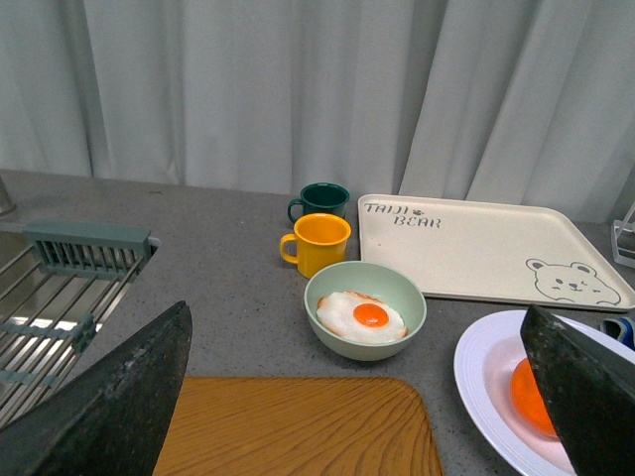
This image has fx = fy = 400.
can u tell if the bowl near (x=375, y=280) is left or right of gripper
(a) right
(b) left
a

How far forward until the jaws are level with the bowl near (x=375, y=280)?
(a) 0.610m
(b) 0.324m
b

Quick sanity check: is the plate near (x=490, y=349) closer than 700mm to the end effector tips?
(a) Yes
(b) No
a

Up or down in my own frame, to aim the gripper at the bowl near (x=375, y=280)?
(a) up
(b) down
b

